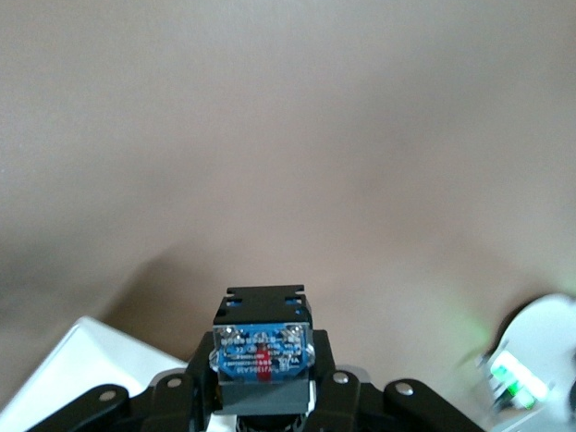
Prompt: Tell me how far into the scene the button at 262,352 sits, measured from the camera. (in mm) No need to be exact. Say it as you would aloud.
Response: one hundred twenty millimetres

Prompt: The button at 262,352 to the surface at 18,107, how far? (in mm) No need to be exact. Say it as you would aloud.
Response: three hundred twenty-four millimetres

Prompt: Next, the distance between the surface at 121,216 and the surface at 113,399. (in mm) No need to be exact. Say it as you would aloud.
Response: two hundred eighty-six millimetres

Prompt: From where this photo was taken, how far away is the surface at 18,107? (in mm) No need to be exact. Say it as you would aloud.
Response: three hundred seven millimetres

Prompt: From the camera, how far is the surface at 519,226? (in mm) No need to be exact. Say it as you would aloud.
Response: five hundred three millimetres

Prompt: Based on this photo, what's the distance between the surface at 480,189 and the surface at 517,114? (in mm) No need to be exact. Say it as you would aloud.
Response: ninety-nine millimetres

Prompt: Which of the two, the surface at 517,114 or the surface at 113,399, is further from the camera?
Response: the surface at 517,114

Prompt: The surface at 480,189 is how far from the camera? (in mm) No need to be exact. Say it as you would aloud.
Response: four hundred sixty-two millimetres

